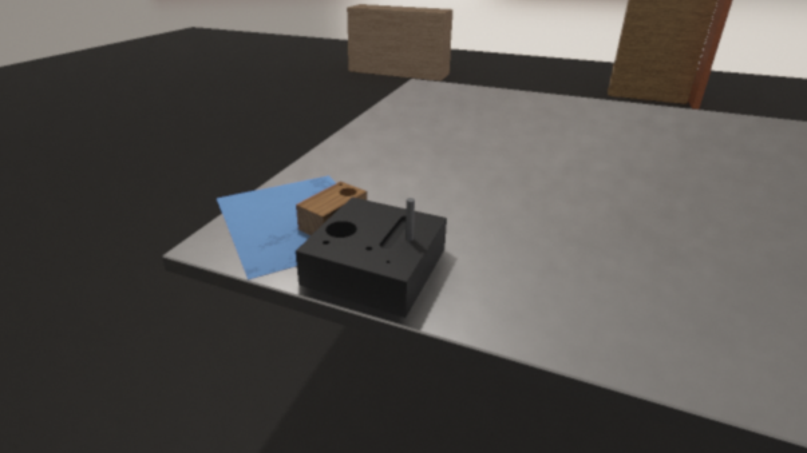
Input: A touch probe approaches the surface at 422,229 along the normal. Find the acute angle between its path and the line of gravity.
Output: 0 deg
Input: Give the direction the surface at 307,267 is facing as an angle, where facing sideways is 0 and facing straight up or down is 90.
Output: 0 deg
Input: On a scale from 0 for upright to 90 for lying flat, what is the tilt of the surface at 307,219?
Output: 0 deg
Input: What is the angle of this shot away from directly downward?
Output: 58 deg
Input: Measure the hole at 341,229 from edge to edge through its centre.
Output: 44 mm
